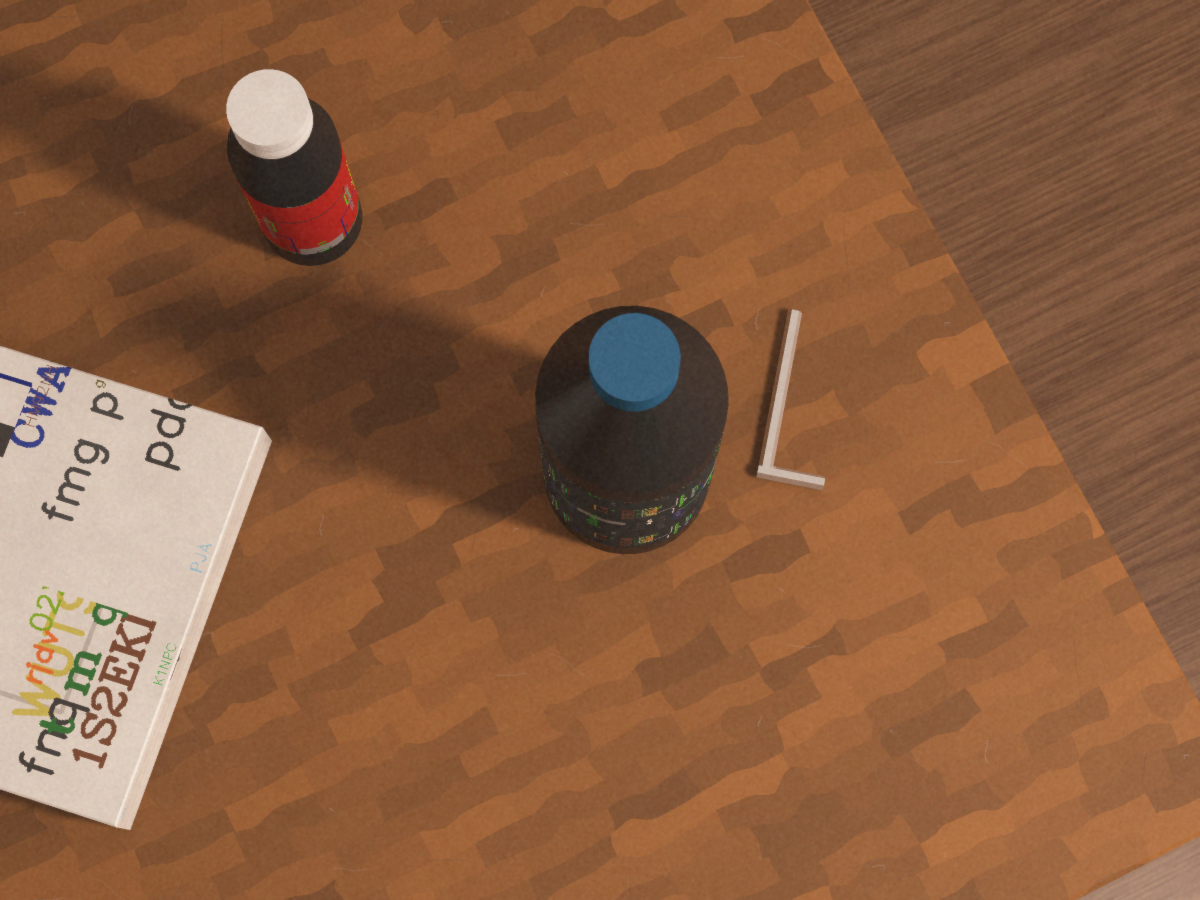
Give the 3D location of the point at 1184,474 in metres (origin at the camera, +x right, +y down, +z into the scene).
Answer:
(0.527, 0.022, 1.780)

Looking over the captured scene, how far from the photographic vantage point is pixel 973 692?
0.790 meters

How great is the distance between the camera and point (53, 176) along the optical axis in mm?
840

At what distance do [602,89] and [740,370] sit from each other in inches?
5.44

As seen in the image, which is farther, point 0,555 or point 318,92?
point 318,92

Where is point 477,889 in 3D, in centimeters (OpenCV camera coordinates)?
(-4.8, 17.2, 77.2)

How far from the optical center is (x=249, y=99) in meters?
0.723

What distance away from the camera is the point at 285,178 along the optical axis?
74.3 centimetres

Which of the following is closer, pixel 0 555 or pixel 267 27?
pixel 0 555

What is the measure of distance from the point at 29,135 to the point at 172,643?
0.776 ft

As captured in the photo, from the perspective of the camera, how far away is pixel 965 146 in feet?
6.080

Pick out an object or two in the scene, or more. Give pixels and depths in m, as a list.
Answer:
- hex key (778, 411): 0.811 m

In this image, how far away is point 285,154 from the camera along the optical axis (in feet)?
2.394

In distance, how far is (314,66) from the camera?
0.852 m

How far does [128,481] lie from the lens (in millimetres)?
783

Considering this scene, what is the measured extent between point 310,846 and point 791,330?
28.5 centimetres

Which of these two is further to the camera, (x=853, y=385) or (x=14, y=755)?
(x=853, y=385)

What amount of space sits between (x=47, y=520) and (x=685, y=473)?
26.6 cm
